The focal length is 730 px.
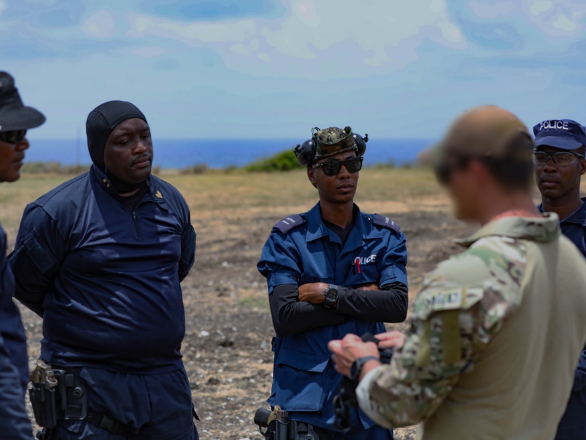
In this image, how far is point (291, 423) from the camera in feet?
12.6

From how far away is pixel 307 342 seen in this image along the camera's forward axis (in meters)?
3.93

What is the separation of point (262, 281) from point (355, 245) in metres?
8.33

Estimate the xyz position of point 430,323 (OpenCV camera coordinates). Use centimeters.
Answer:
(41, 31, 218)

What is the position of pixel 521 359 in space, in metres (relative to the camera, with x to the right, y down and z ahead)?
(0.69, 0.42, 2.21)

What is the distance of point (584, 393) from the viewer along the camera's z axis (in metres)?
3.80

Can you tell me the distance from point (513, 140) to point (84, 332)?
8.03 ft

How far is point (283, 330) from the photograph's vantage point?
388 centimetres

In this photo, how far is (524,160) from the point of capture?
2.24 m

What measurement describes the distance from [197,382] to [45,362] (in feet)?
13.1

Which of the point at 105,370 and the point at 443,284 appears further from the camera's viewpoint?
the point at 105,370

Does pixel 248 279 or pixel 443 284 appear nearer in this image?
pixel 443 284

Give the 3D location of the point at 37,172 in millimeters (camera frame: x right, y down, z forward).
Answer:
(-13449, -2502, 38513)

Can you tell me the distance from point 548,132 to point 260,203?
725 inches

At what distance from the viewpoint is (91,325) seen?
375cm

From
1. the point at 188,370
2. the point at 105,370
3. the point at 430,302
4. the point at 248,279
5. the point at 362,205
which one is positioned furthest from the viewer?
the point at 362,205

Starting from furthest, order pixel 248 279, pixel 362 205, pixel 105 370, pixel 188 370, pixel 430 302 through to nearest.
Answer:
1. pixel 362 205
2. pixel 248 279
3. pixel 188 370
4. pixel 105 370
5. pixel 430 302

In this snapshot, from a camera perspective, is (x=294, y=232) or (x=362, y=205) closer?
(x=294, y=232)

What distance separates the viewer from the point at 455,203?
2307 millimetres

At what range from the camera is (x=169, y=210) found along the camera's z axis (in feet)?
13.6

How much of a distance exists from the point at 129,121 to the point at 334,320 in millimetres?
1547

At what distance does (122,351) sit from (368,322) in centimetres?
131

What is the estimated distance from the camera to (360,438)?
3786 millimetres
